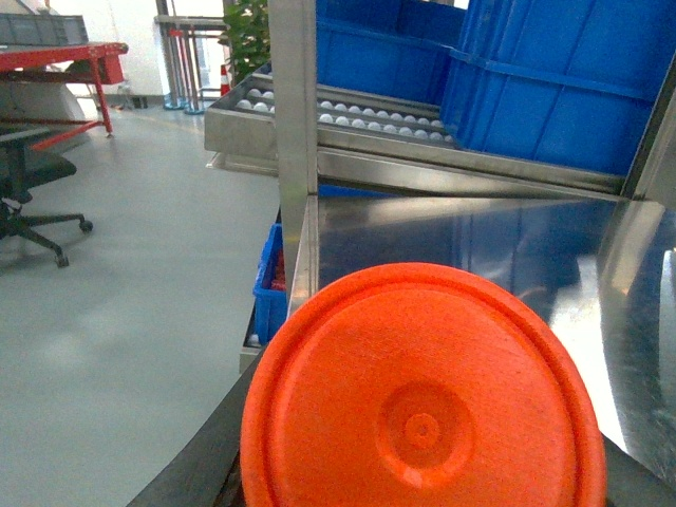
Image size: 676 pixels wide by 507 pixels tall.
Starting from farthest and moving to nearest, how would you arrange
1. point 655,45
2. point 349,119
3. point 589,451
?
point 349,119
point 655,45
point 589,451

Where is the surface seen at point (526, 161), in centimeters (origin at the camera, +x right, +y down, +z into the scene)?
(33.1, -18.6, 77.2)

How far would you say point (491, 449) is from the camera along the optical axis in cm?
6.2

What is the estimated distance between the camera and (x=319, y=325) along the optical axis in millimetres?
64

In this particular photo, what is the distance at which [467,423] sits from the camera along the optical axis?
2.46 inches

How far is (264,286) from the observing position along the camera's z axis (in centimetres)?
102.7

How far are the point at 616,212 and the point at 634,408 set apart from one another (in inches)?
18.42

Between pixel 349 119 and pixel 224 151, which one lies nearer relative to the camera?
pixel 224 151

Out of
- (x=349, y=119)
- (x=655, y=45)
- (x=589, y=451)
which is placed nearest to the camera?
(x=589, y=451)

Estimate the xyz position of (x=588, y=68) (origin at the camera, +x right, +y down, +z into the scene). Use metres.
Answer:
(0.422, -0.338, 0.728)

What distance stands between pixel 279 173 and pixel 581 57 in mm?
554

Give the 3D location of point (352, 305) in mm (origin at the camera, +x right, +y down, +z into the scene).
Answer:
(1, 7, 65)

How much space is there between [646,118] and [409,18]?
0.797 m

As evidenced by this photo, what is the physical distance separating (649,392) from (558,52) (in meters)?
0.600

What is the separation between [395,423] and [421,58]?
1.250 meters

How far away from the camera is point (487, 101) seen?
0.763 meters

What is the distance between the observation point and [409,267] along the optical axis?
6.7cm

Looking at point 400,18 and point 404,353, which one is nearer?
point 404,353

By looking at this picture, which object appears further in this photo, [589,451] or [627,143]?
[627,143]

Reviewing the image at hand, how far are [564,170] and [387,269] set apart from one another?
829 mm

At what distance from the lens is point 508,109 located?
30.25 inches

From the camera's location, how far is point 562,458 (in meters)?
0.060

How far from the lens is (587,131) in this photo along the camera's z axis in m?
0.782
